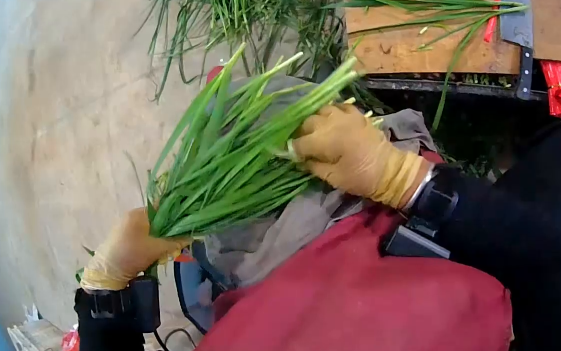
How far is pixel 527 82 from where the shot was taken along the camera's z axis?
1.233 feet

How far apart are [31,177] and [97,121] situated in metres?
0.716

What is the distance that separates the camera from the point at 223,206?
0.341 meters

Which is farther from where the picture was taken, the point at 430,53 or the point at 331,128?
the point at 430,53

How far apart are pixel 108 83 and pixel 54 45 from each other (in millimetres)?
449

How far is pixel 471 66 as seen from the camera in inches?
17.03

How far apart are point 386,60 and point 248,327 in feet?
1.503

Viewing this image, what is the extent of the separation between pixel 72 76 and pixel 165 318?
1149 mm

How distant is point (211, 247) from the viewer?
0.468m

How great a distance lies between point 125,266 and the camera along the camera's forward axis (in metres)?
0.311

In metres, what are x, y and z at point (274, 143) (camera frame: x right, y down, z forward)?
(-0.006, -0.035, 0.332)

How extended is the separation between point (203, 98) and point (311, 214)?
0.669 feet

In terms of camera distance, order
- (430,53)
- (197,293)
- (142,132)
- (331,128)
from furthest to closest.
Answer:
(142,132) > (197,293) > (430,53) > (331,128)

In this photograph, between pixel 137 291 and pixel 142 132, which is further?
pixel 142 132

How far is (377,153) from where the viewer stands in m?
0.297

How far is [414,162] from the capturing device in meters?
0.289

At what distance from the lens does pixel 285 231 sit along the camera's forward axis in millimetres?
348

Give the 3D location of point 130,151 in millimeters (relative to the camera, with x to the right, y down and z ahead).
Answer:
(-574, -85, 1074)

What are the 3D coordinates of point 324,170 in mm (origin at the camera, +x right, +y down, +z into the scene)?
(46, -5, 320)

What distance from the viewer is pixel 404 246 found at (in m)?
0.276

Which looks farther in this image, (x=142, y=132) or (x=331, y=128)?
(x=142, y=132)

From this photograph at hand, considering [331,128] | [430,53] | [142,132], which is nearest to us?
[331,128]

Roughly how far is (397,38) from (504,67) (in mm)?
204
